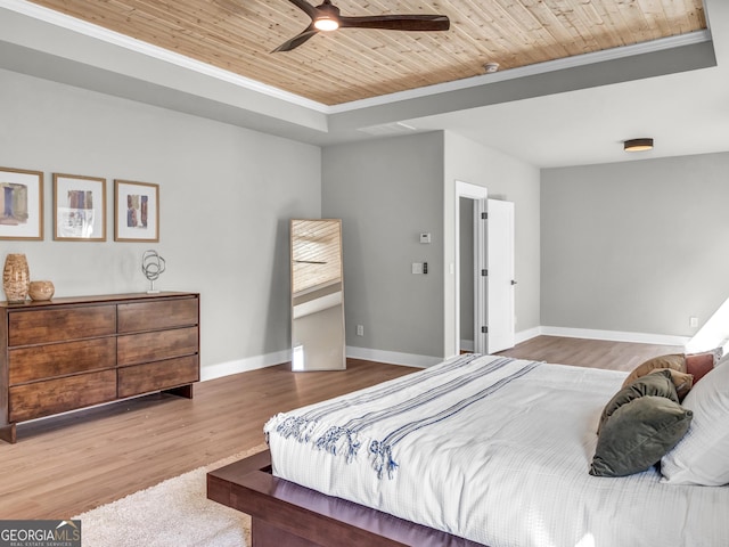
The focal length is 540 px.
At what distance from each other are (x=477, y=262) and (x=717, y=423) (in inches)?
195

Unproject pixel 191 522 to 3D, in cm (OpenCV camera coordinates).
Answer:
(-78, 113, 246)

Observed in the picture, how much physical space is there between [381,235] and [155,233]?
2.49m

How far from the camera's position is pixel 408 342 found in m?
6.07

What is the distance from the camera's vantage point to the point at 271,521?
6.61 feet

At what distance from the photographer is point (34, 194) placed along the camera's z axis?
409 cm

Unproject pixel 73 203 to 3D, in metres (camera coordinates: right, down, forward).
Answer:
(-2.31, -0.56, 4.32)

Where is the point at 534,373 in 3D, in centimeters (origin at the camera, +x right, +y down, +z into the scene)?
(95, 56, 304)

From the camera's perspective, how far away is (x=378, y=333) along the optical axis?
631 centimetres

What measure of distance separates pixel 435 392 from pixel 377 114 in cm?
369

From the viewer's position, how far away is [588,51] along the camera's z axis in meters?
4.26

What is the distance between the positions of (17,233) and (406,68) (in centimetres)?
333

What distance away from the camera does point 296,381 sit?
5324mm

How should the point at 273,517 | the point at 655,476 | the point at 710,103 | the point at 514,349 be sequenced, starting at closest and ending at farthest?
the point at 655,476, the point at 273,517, the point at 710,103, the point at 514,349

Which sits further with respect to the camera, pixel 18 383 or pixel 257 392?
pixel 257 392

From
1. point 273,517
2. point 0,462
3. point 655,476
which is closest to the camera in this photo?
point 655,476

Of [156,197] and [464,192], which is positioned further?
[464,192]

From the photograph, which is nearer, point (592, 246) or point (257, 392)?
point (257, 392)

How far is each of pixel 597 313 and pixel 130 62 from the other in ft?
22.1

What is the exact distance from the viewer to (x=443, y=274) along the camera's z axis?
228 inches

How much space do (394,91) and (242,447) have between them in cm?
361

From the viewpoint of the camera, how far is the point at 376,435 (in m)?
1.99

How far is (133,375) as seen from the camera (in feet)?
13.9
